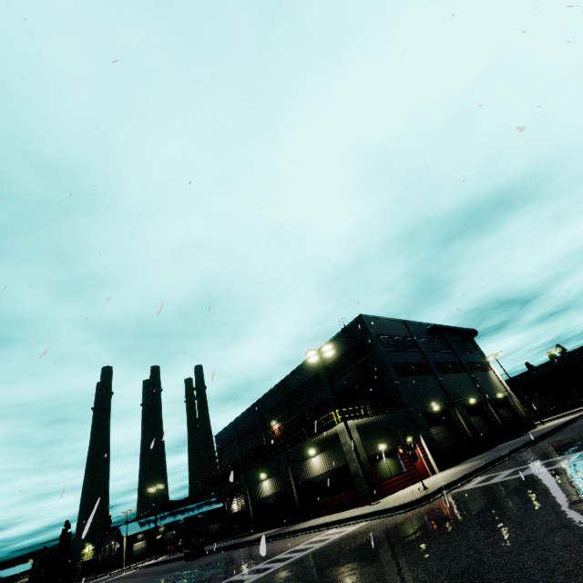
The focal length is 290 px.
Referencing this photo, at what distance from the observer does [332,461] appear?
69.7 feet

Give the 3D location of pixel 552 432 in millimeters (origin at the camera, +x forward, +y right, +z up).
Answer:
(25797, 23096, -12455)

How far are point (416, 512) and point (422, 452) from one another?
42.6ft

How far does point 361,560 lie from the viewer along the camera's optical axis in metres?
8.06

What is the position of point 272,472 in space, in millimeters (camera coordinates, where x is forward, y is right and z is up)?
(26688, -1710, -16555)

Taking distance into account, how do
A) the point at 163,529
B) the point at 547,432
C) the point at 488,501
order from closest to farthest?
the point at 488,501 → the point at 547,432 → the point at 163,529

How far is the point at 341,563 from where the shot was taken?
8492mm

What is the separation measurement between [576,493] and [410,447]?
30.2 ft

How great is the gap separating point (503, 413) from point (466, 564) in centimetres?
3918

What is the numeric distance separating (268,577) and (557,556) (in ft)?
29.8

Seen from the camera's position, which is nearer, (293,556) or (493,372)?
(293,556)

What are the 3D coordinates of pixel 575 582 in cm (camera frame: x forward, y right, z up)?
(378, 368, -377)

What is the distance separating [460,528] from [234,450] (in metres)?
47.8

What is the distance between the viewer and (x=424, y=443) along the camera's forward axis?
23.8 meters

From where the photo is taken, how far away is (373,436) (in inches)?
847

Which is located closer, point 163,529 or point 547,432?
point 547,432

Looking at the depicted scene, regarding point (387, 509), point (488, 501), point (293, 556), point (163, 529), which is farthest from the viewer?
point (163, 529)

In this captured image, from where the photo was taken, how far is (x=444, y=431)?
1071 inches

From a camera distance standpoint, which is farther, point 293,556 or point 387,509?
point 387,509

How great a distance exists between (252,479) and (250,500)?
76.6 inches

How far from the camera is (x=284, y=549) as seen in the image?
1444 centimetres

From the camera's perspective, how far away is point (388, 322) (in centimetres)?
3347

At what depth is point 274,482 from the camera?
26.3 m
